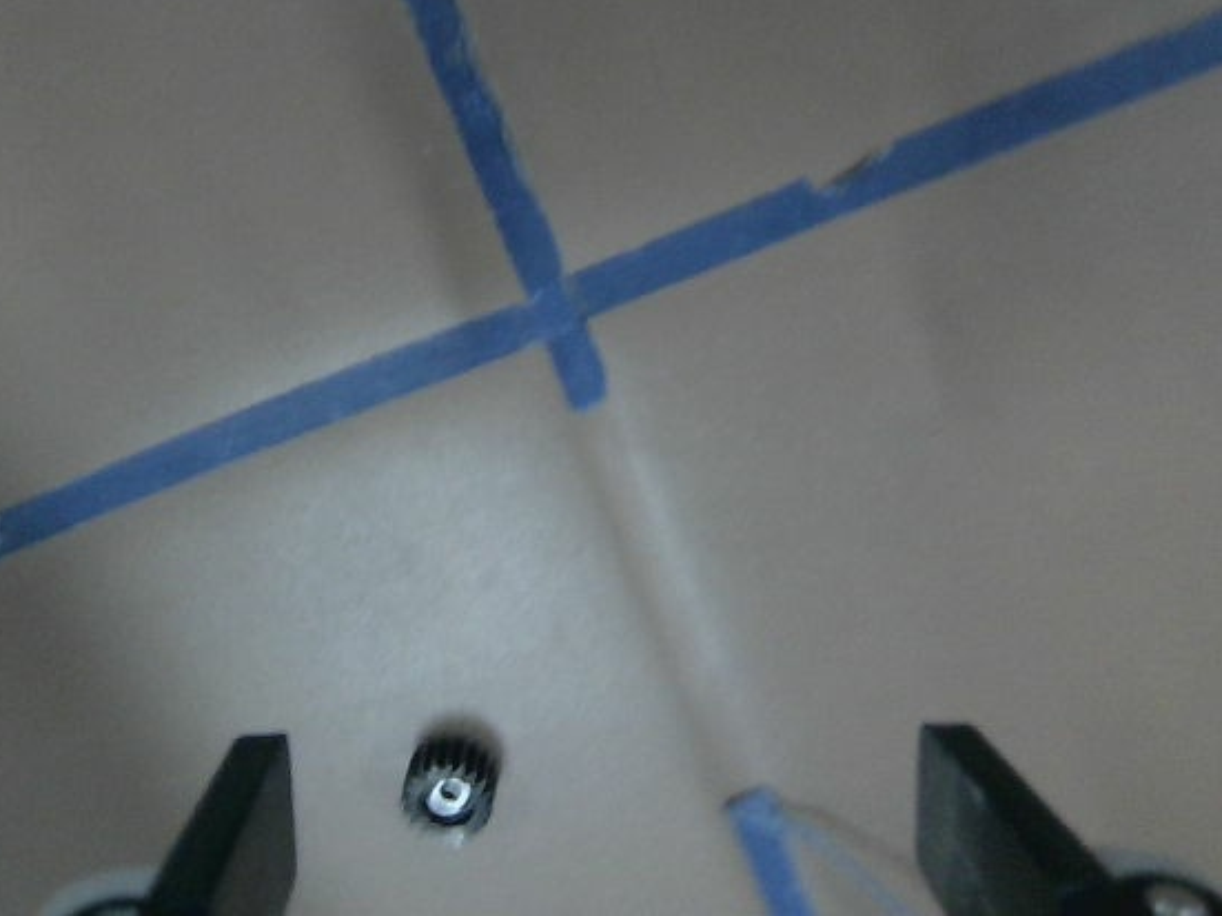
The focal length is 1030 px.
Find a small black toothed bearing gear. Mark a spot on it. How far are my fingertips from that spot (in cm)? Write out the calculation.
Where the fingertips would meet: at (597, 755), depth ≈ 16.0 cm
Small black toothed bearing gear: at (451, 784), depth ≈ 24.3 cm
Forward = object depth - fingertip depth = 24.3 - 16.0 = 8.3 cm
Right of the fingertips ≈ -2.8 cm
Down from the fingertips ≈ 3.7 cm
Total distance = √(forward² + right² + down²) = √(8.3² + (-2.8)² + 3.7²) = 9.5 cm
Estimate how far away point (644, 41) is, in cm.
19.5
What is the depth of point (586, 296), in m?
0.21
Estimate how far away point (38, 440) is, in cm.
22.9
